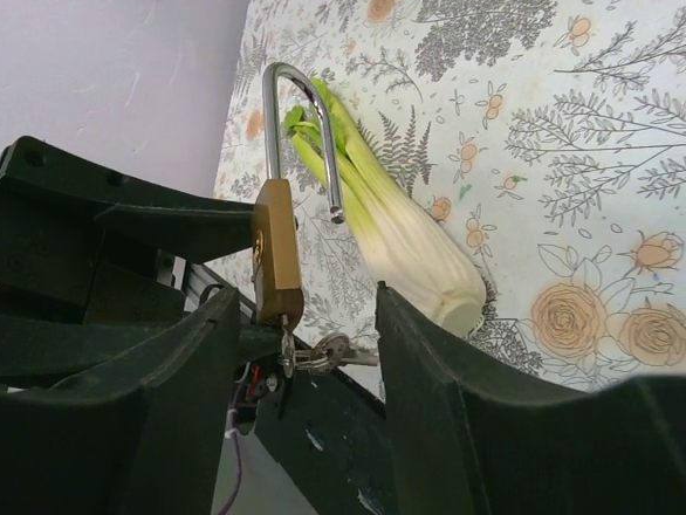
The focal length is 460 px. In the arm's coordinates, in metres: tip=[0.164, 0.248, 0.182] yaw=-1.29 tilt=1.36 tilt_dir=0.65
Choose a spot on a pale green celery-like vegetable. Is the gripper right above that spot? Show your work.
Pale green celery-like vegetable: at (409, 254)
Spot straight below the gripper: (593, 322)
Error right in the image ≈ -0.087 m
Error up in the image ≈ 0.048 m
Image right, in the arm's axes = (cos(yaw), sin(yaw)) = (cos(-1.29), sin(-1.29)) = (0.277, -0.961)
Image up, in the arm's axes = (-sin(yaw), cos(yaw)) = (0.961, 0.277)
Move = error right · image right + error up · image up = -0.087 · (0.277, -0.961) + 0.048 · (0.961, 0.277) = (0.022, 0.097) m
Target = tip + move = (0.164, 0.248) + (0.022, 0.097) = (0.186, 0.345) m
Length of the move = √(0.022² + 0.097²) = 0.099 m
Lined up (within 0.02 m)? 0.099 ≥ 0.02, so no
